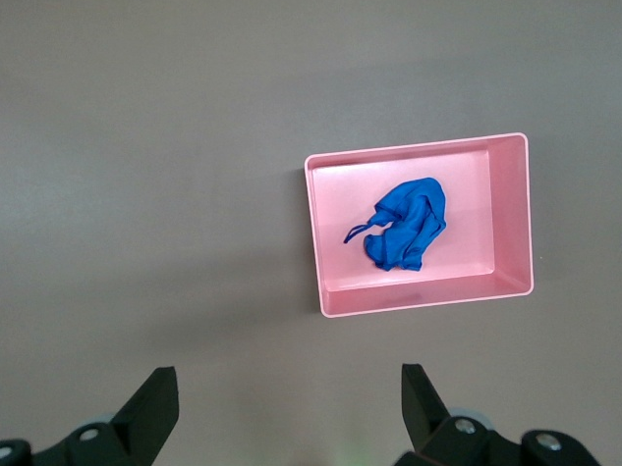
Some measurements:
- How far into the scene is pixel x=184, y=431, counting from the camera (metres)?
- Around 0.716 m.
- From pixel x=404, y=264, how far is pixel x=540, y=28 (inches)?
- Approximately 17.6 in.
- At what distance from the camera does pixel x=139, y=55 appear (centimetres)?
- Looks like 62.3 cm.
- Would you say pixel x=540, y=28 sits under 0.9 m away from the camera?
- Yes
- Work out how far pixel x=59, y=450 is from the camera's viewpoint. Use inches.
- Pixel x=59, y=450 sits about 4.0 in away.
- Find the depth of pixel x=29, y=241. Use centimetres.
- Maybe 66.7 cm.
